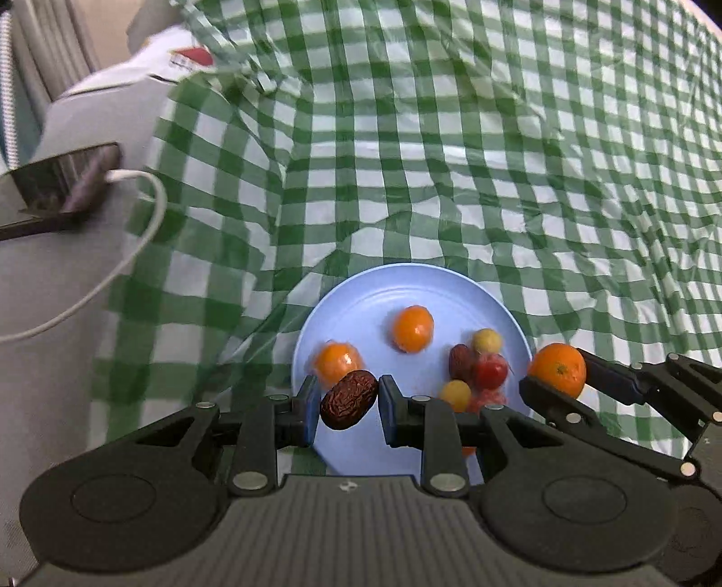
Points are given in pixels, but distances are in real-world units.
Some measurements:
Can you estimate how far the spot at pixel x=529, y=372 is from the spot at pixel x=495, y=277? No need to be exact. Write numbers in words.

Seven inches.

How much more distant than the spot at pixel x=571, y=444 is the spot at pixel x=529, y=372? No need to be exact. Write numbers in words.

Four inches.

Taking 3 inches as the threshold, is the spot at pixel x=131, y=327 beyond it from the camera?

Yes.

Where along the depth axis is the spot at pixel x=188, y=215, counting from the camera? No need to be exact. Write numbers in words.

Nine inches.

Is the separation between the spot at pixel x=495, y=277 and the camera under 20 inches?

Yes.

